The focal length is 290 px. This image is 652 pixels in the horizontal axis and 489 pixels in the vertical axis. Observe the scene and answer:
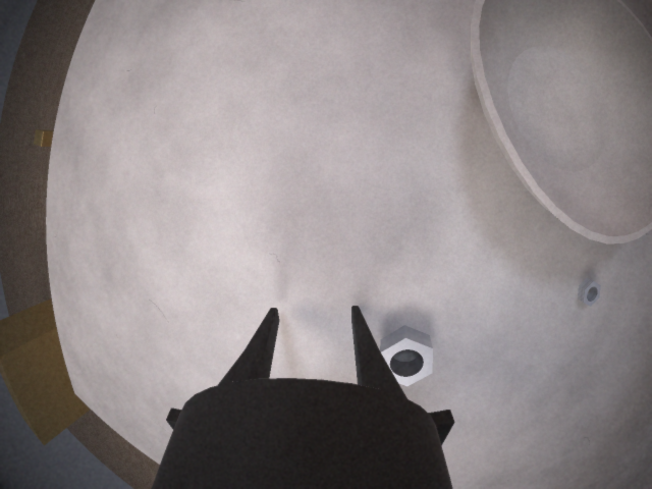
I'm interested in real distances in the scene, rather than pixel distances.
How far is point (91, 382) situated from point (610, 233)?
45.9 centimetres

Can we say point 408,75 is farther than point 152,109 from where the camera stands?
No

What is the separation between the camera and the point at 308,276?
14.3 cm

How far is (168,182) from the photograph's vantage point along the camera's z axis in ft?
0.493

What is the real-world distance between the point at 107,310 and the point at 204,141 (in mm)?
172

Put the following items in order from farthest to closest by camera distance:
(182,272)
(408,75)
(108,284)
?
(108,284) > (182,272) > (408,75)

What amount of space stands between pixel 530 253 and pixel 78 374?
46.3 cm

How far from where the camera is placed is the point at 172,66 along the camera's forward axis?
135 mm

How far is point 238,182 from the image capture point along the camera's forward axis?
0.141 metres

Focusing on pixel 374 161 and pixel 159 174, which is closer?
pixel 374 161

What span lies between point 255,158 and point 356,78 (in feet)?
0.207

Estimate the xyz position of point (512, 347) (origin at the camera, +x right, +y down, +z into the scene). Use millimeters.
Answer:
(103, 57, 127)

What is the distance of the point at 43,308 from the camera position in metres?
1.108

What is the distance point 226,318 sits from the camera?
0.159 meters

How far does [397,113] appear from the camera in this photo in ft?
0.387

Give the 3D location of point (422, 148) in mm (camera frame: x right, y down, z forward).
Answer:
(43, -43, 119)

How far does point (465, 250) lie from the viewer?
124mm
